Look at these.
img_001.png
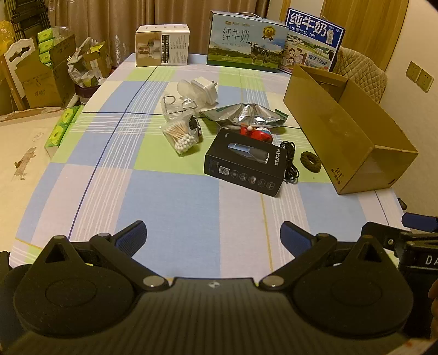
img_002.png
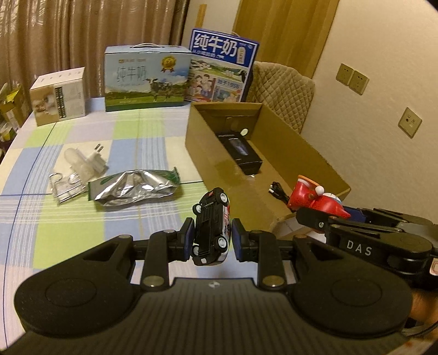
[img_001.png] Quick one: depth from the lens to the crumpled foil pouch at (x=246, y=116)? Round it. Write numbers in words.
Seventeen inches
